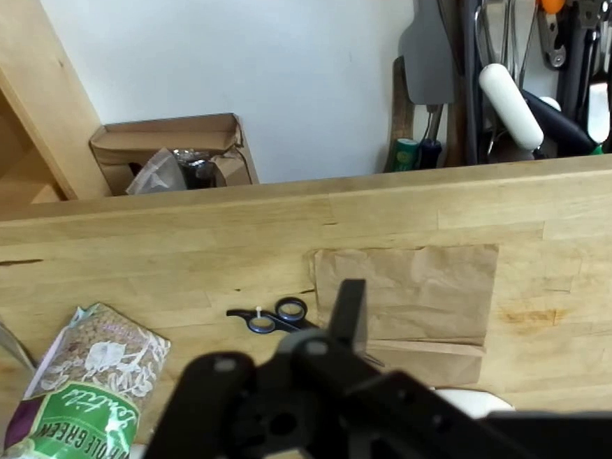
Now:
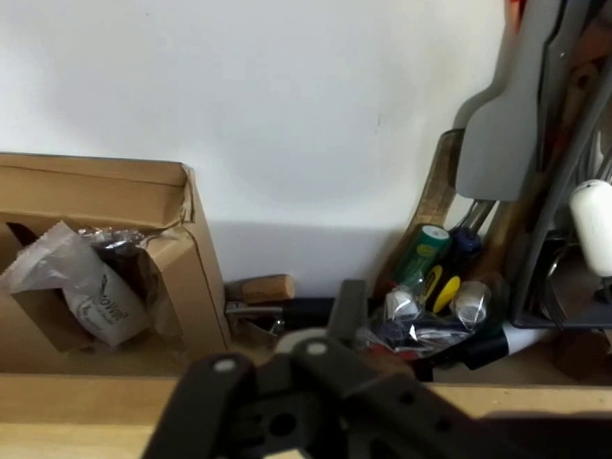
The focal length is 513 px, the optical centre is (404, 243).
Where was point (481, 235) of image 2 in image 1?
[440, 139]
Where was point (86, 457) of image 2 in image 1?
[187, 246]
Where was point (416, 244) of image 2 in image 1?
[395, 153]
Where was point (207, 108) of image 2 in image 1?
[244, 68]
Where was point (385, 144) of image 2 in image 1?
[358, 76]
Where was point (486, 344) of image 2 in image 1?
hidden
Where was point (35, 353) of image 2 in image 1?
hidden
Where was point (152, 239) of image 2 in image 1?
[218, 157]
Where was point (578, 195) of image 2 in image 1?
[481, 75]
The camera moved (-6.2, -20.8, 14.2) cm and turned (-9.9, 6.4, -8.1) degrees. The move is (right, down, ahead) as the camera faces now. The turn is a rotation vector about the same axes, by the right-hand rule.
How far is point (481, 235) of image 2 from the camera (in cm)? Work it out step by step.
Same point in image 1: (440, 139)
Lens distortion: small
With the camera's turn undone = (440, 139) rotated by (9.9, -6.4, 8.1) degrees = (405, 46)
Parallax in y = 46 - 235 = -189 px
Pixels from centre = 46 - 243 = -197 px
Depth = (focal length * move down - pixels from centre * move ahead) / parallax = (513 * (-20.8) - (-197) * 14.2) / (-189) = (-10670.4 - (-2797.4)) / (-189) = -7873 / (-189) = 41.7 cm
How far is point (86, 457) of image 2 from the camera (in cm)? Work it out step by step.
Same point in image 1: (187, 246)
Lens distortion: small
With the camera's turn undone = (187, 246) rotated by (9.9, -6.4, 8.1) degrees = (119, 117)
Parallax in y = 117 - 457 = -340 px
Pixels from centre = 117 - 243 = -126 px
Depth = (focal length * move down - pixels from centre * move ahead) / parallax = (513 * (-20.8) - (-126) * 14.2) / (-340) = (-10670.4 - (-1789.2)) / (-340) = -8881.2 / (-340) = 26.1 cm
